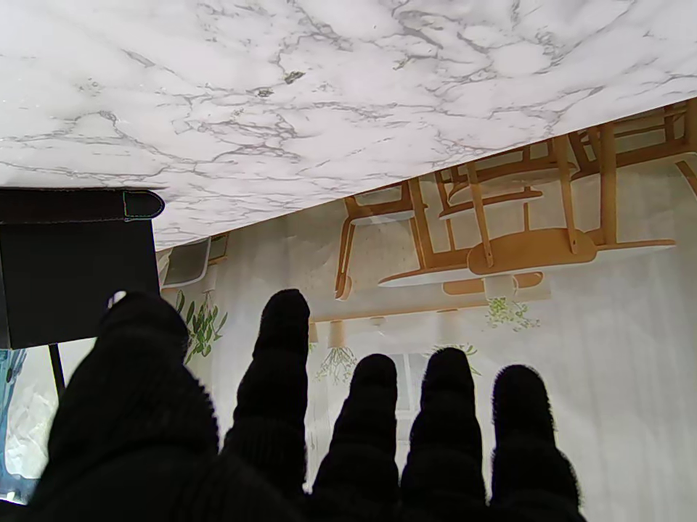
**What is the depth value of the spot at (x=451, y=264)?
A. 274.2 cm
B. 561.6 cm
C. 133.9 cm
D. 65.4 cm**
D

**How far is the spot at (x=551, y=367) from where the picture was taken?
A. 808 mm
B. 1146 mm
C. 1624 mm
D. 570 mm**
D

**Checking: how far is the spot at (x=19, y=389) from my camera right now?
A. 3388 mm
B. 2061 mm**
B

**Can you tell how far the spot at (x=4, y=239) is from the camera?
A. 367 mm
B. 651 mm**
A

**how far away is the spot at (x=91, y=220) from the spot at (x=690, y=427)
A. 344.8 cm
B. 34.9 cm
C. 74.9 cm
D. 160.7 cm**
C

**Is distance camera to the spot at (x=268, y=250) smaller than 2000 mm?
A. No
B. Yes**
B

